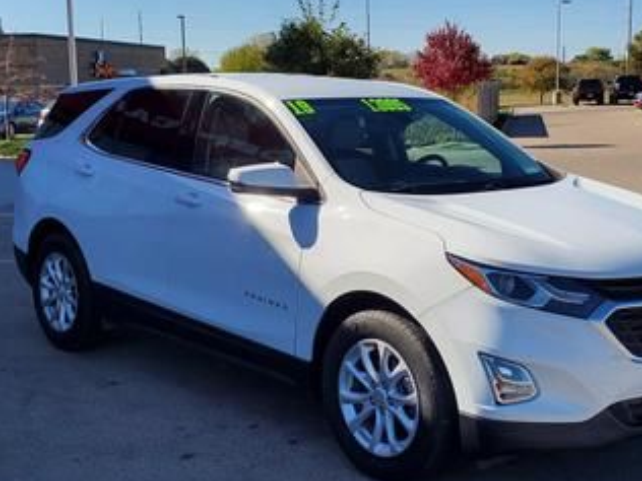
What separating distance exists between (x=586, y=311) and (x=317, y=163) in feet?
4.92

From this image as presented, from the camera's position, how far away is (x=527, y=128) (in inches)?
1322

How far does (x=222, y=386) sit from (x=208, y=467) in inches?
44.8

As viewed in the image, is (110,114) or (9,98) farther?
(9,98)

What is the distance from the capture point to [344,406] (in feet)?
13.6

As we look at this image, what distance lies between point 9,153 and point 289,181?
19506mm

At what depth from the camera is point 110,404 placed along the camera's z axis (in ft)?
16.9

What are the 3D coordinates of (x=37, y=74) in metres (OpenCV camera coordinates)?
(-15.30, -9.05, 50.46)

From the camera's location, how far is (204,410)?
16.6 ft

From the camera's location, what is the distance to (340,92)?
16.7 feet

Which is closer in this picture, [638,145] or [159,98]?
[159,98]

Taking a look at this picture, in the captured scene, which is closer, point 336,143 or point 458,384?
point 458,384

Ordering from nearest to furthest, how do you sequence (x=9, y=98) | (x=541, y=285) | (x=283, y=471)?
(x=541, y=285), (x=283, y=471), (x=9, y=98)

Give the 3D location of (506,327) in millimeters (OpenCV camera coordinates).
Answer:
(718, 336, 3530)

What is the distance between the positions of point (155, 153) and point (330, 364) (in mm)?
1894

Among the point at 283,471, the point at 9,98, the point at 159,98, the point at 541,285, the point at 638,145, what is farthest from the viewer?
the point at 9,98

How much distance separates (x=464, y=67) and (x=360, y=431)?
38.3 m

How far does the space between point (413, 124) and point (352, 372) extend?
1576 millimetres

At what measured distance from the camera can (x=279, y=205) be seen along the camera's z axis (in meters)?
4.48

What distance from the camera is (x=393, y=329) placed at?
12.7 feet

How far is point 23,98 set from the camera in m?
36.1

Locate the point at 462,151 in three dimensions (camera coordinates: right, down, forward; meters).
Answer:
(0.78, -0.49, 5.03)

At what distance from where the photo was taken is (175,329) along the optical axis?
5.13 metres
